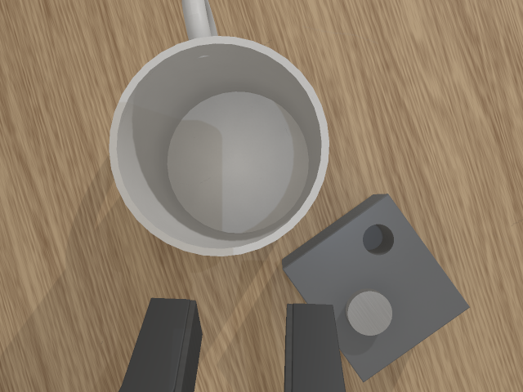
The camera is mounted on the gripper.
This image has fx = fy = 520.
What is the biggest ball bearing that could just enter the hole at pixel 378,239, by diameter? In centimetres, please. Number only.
1.5
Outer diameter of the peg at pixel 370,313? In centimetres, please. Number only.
2.1
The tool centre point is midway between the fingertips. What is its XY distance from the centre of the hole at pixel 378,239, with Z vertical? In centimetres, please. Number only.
5.9
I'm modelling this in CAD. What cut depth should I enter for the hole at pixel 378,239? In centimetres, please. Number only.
2.7
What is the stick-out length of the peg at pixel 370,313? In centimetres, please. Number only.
0.8
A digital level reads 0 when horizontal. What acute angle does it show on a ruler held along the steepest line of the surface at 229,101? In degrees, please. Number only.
0
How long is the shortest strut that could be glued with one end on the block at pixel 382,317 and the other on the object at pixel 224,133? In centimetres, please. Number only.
1.6
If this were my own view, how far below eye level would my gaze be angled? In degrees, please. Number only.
88
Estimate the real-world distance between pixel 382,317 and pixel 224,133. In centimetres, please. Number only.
13.1
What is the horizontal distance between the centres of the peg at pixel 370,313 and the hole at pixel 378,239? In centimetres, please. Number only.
3.5
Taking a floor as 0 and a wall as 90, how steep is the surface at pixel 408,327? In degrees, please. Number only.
0
